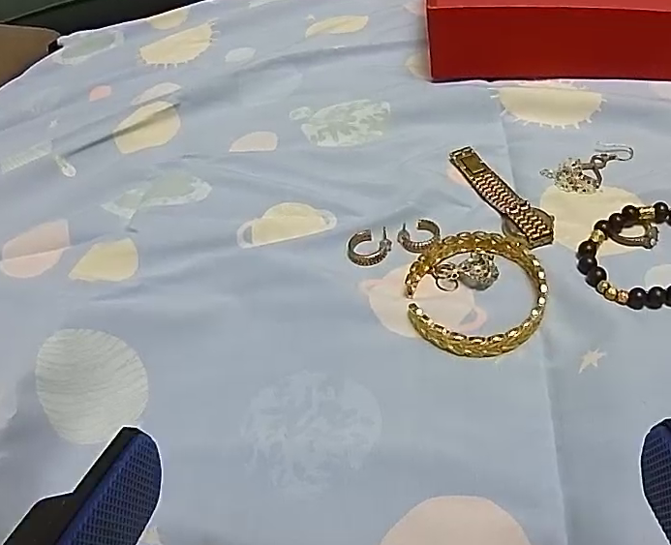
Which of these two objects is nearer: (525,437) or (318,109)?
(525,437)

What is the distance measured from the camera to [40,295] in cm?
27.8

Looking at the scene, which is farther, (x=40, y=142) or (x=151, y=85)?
(x=151, y=85)

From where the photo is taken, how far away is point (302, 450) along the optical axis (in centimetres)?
19.7

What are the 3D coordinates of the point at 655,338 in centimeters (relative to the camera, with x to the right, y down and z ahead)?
(11.9, 2.5, 20.2)

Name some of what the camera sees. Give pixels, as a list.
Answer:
- open red cardboard box (596, 5)
- gold cuff bangle (477, 295)

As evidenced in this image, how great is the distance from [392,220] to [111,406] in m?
0.147

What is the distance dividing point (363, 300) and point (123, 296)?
4.10 inches

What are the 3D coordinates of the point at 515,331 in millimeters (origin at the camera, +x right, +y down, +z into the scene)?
(67, 22, 217)

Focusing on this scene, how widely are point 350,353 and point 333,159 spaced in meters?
0.128

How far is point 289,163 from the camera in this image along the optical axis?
1.046 feet

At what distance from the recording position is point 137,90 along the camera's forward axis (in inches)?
16.78

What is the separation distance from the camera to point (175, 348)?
23.6cm

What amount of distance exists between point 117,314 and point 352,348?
10.1 centimetres

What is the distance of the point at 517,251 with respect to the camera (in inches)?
9.50

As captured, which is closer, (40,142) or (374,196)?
(374,196)

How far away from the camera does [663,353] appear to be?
196 mm

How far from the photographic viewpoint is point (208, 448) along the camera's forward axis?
0.667 ft
